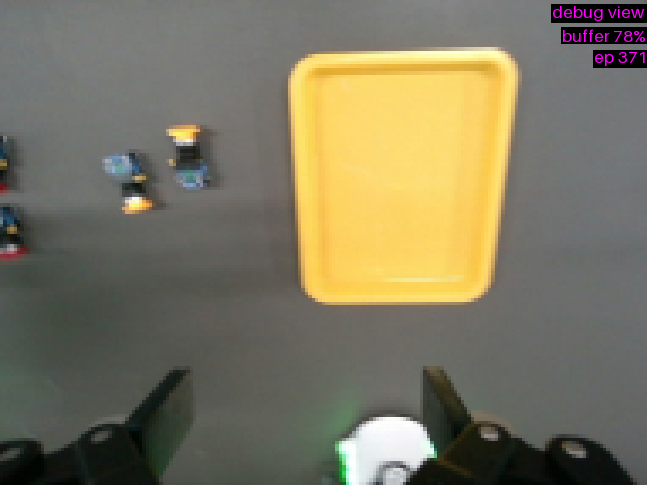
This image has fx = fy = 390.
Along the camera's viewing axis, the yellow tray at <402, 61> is 17.6 inches out.
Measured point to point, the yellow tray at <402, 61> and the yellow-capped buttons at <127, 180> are 15.3 inches apart.
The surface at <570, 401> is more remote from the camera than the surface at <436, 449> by 21.0 inches.
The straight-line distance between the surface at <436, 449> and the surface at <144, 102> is 21.0 inches.
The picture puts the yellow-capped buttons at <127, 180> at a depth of 20.9 inches.
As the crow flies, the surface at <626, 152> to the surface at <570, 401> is 16.6 inches.
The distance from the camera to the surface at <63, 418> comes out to 29.3 inches.
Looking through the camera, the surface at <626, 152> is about 19.6 inches away.
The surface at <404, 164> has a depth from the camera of 20.4 inches.
